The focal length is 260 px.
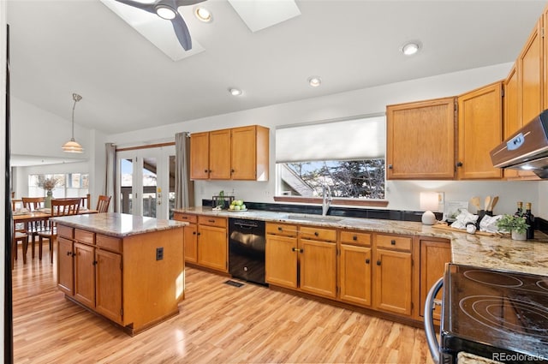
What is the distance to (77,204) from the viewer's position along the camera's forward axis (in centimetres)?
446

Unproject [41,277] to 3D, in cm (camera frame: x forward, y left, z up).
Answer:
(354, 315, -130)

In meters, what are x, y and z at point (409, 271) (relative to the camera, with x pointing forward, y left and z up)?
(2.39, -1.24, -0.81)

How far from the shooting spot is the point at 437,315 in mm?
2283

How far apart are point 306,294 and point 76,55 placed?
4323 mm

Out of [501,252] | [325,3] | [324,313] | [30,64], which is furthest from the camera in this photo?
[30,64]

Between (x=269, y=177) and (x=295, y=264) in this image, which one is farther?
(x=269, y=177)

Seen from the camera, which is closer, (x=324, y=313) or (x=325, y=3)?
(x=325, y=3)

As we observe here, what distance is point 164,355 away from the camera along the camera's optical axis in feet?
6.64

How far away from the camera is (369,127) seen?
3.26m

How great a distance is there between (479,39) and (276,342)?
3178 mm

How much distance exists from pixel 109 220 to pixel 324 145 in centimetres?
272

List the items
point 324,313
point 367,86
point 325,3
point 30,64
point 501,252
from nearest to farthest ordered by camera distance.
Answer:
1. point 501,252
2. point 325,3
3. point 324,313
4. point 367,86
5. point 30,64

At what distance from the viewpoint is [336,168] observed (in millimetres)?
3578

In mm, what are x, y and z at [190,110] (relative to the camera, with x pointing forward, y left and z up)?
(4539, 1449, 1248)

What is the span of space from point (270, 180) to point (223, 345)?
2368mm

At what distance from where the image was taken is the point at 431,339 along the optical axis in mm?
936

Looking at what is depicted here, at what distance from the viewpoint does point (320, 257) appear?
9.31ft

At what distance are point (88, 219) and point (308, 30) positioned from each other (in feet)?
9.88

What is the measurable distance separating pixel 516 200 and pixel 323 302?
2143 mm

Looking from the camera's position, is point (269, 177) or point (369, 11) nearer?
point (369, 11)

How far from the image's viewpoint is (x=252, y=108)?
4.20 metres

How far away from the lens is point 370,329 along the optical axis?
7.86 ft
